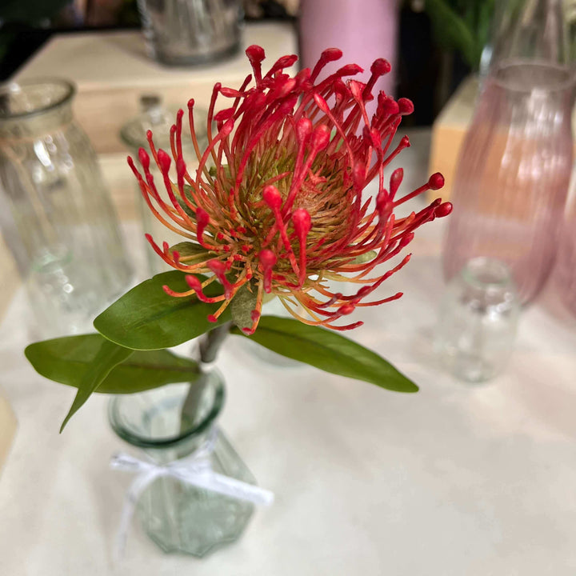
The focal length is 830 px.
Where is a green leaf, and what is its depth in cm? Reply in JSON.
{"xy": [327, 353], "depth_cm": 33.7}
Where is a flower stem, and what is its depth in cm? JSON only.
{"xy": [203, 360], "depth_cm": 34.5}
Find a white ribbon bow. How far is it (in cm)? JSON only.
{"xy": [186, 474], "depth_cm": 39.9}
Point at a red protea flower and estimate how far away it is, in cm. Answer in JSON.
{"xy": [290, 192], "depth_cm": 27.1}
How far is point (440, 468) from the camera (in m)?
0.439
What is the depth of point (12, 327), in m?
0.532
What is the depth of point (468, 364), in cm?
48.6
